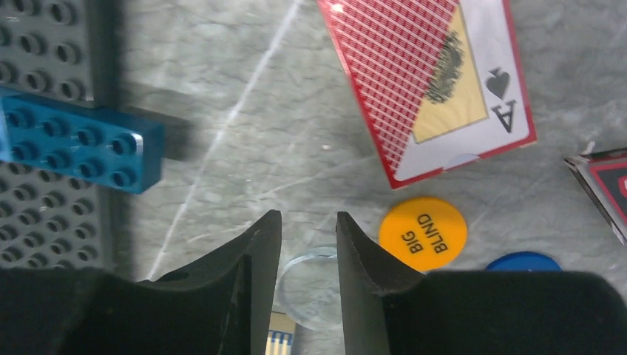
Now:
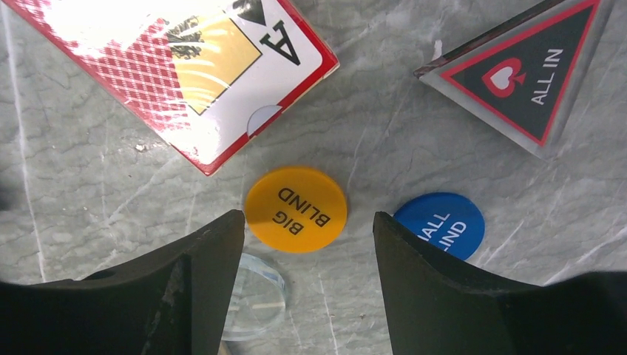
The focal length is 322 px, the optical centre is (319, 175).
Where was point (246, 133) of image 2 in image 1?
[442, 167]
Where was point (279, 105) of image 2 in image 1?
[479, 156]
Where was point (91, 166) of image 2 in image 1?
[276, 148]
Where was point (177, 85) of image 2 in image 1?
[414, 118]
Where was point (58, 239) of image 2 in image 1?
[207, 198]
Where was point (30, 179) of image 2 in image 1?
[219, 143]
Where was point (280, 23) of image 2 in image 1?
[513, 101]
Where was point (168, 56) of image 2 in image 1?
[421, 97]
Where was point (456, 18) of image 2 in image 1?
[613, 130]
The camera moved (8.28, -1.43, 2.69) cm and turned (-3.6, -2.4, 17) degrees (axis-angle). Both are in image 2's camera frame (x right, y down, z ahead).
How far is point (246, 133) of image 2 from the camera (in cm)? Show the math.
Match in image 1: (442, 167)
Lens distortion: small
Corrected for the turn = (442, 167) rotated by (3.6, 2.4, -17) degrees = (447, 108)
Disparity in x = 447 - 246 = 201 px
Pixels from centre = 447 - 319 = 128 px
Depth = (focal length × move right - pixels from centre × move ahead) / disparity = (322 × 8.28 - 128 × 2.69) / 201 = (2666.16 - 344.32) / 201 = 2321.84 / 201 = 11.6 cm
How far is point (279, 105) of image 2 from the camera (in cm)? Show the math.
Match in image 1: (479, 156)
Lens distortion: small
Corrected for the turn = (479, 156) rotated by (3.6, 2.4, -17) degrees = (482, 86)
Disparity in x = 482 - 279 = 203 px
Pixels from centre = 482 - 319 = 163 px
Depth = (focal length × move right - pixels from centre × move ahead) / disparity = (322 × 8.28 - 163 × 2.69) / 203 = (2666.16 - 438.47) / 203 = 2227.69 / 203 = 11.0 cm
